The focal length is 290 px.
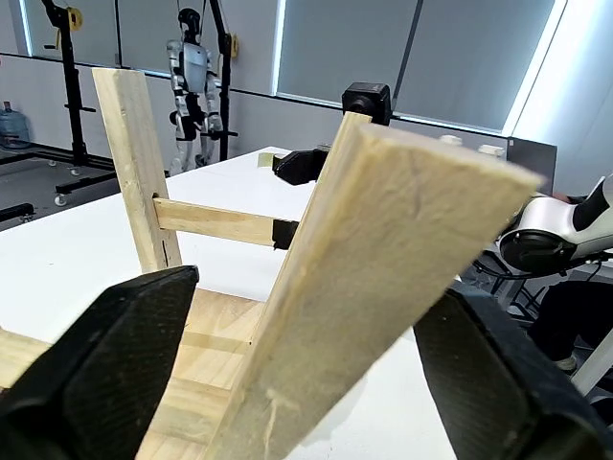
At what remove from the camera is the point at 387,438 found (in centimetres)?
24.5

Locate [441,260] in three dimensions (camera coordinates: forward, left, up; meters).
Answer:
(0.061, -0.028, -0.002)

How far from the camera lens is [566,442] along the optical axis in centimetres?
4.8

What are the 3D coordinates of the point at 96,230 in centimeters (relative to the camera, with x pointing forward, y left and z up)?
(46.3, 33.3, 3.3)

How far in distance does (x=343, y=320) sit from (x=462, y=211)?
0.035 m

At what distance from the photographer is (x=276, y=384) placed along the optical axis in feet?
0.277

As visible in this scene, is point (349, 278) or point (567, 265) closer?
point (349, 278)

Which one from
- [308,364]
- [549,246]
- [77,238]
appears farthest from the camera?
[77,238]

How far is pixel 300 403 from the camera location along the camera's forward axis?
8.7cm

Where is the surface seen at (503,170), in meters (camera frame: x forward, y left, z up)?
(0.054, -0.036, 0.015)

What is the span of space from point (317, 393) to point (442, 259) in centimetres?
5.2

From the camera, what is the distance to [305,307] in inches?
2.73

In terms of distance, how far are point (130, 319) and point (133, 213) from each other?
19.9 cm

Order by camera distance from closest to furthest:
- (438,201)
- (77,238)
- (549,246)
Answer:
(438,201)
(549,246)
(77,238)

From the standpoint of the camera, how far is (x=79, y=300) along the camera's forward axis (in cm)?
32.5

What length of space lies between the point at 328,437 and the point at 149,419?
0.681ft

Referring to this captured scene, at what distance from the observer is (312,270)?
0.211 ft

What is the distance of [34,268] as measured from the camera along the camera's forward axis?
358mm

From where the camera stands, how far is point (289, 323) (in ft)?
0.238

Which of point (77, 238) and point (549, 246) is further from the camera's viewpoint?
point (77, 238)

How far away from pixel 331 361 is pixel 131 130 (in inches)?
8.32

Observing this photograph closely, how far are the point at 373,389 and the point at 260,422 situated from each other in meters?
0.223

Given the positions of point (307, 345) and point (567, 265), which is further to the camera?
point (567, 265)
